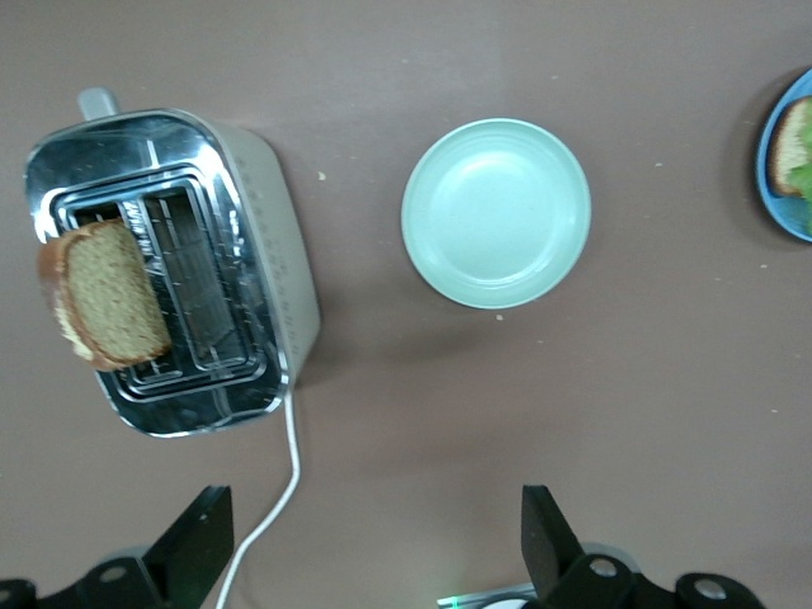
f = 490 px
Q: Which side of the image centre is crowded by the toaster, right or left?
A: Left
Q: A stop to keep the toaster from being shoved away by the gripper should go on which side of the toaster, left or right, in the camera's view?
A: Left
